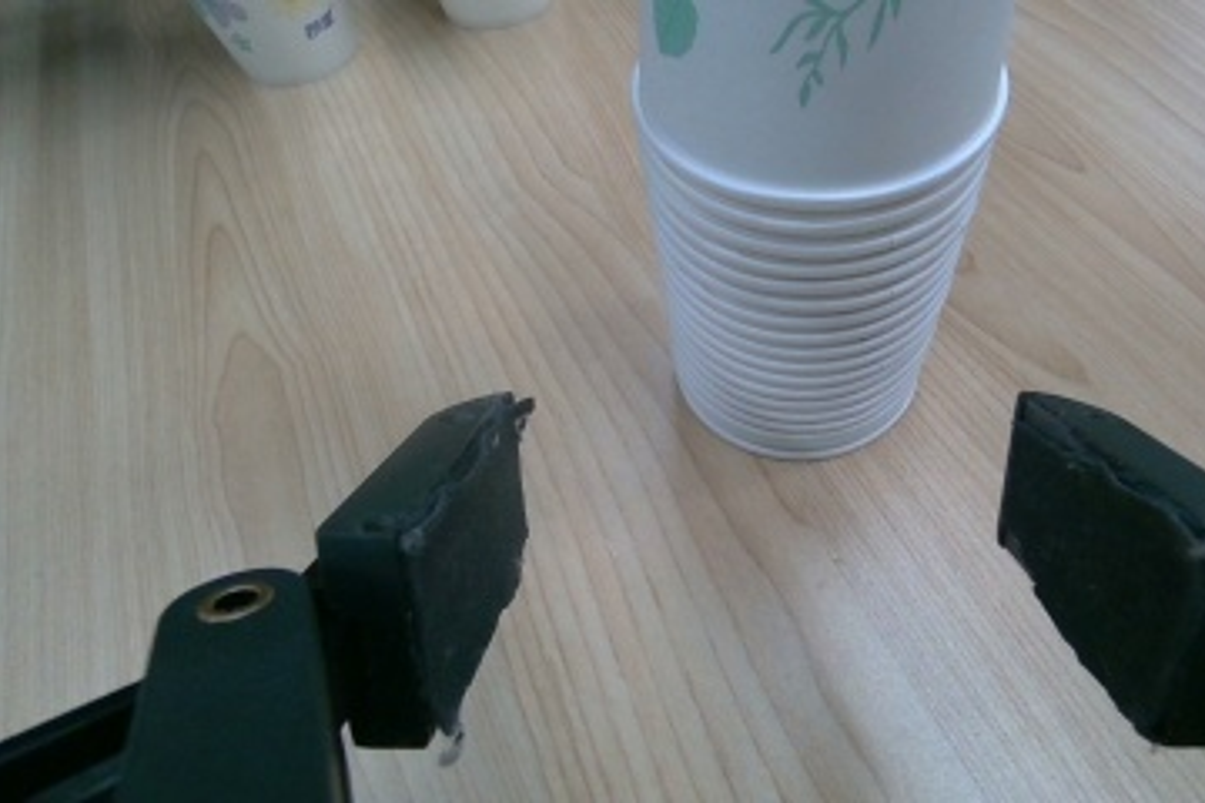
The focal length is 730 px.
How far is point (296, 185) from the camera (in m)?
0.279
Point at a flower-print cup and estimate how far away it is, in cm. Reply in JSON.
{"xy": [289, 38], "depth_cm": 30.1}
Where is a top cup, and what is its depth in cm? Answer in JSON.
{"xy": [818, 95], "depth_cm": 11.0}
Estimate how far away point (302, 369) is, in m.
0.231
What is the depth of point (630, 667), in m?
0.176
